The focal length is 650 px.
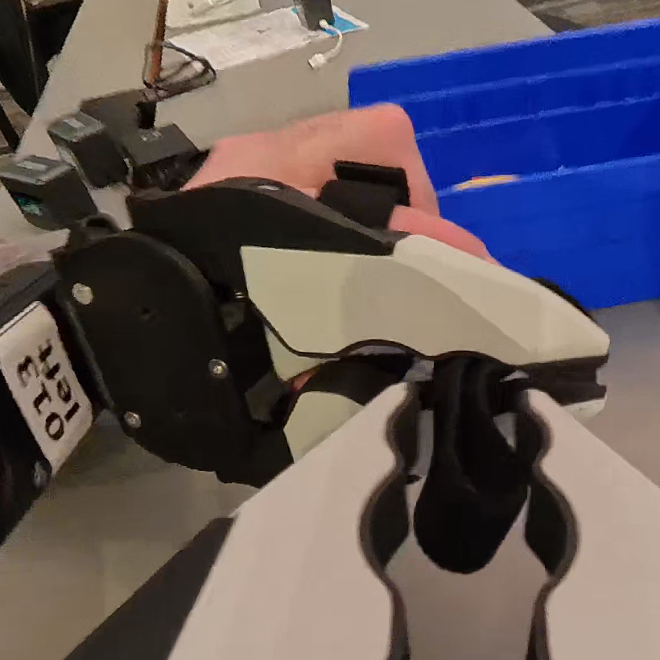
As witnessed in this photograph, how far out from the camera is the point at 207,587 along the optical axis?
0.271 feet

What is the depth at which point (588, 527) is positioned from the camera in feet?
0.274

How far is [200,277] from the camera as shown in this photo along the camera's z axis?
185 mm

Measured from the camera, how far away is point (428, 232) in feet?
0.615

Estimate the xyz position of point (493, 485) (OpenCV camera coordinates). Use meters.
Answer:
(0.033, 0.031, 0.122)

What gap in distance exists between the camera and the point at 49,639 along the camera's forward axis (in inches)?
12.41

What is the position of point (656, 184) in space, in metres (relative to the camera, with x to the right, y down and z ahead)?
(0.182, -0.079, 0.349)

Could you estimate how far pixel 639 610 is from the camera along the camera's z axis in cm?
6.8

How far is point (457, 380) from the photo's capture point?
146 millimetres

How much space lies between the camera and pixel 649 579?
7.3 cm

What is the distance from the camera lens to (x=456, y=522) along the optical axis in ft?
0.397
